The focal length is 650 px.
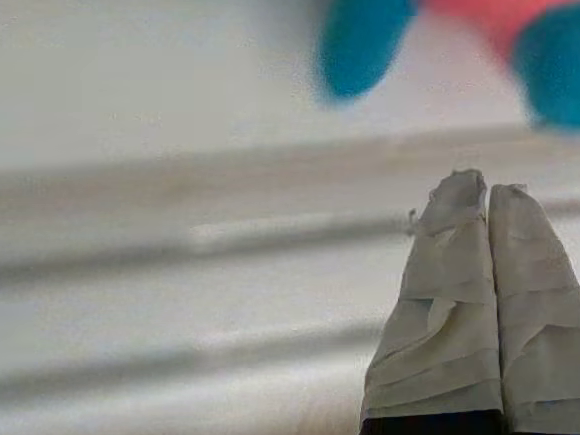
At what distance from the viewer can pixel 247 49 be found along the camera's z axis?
8.56 inches

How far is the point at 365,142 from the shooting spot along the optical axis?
22.4 cm

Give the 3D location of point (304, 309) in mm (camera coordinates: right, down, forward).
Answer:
(5, 32, 228)

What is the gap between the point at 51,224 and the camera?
222 millimetres

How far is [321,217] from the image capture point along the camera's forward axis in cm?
22.7

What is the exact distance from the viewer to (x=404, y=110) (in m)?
0.222

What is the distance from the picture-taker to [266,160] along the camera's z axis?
0.224 metres

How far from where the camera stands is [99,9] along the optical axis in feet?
0.700

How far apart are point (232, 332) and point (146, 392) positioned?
34mm

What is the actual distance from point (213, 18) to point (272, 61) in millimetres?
22

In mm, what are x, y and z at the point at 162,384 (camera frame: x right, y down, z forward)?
(-41, 56, 228)

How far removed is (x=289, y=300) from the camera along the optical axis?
0.228 metres

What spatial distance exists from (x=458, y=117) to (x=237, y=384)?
120 millimetres

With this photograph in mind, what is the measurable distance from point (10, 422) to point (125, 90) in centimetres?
11.1

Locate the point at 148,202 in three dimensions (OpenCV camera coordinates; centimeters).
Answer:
(-4.5, -0.5, 22.3)

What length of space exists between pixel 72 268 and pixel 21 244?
0.017 metres

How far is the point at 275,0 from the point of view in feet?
0.705

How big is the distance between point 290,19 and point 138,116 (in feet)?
0.189
